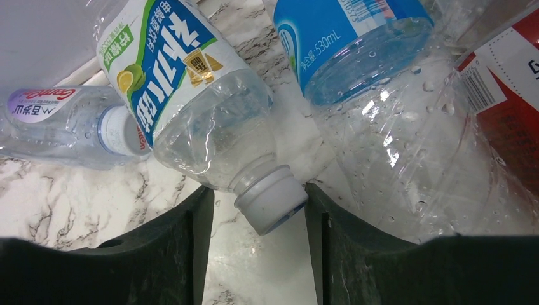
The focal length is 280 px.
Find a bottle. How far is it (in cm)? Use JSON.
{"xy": [68, 125], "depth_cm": 16.4}
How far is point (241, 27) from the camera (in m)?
0.191
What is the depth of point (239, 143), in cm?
11.9
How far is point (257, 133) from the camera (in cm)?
12.2
